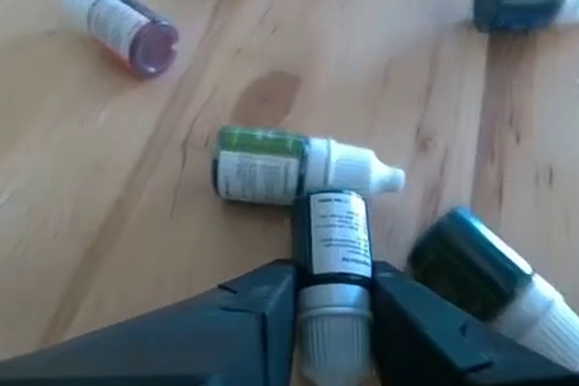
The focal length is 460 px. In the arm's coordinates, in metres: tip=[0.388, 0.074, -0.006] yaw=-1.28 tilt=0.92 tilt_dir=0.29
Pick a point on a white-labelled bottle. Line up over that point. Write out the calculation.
White-labelled bottle: at (334, 235)
Spot straight below the gripper: (336, 280)
Gap right in the image ≈ -0.002 m
Gap up in the image ≈ 0.005 m
Image right, in the arm's axes = (cos(yaw), sin(yaw)) = (cos(-1.28), sin(-1.28)) = (0.287, -0.958)
Image up, in the arm's axes = (-sin(yaw), cos(yaw)) = (0.958, 0.287)
Move = gap right * image right + gap up * image up = -0.002 * (0.287, -0.958) + 0.005 * (0.958, 0.287) = (0.004, 0.003) m
Goal = tip + move = (0.388, 0.074) + (0.004, 0.003) = (0.392, 0.077) m
Length of the move = sqrt(0.004^2 + 0.003^2) = 0.005 m
Lined up already (within 0.02 m)? 0.005 < 0.02, so yes
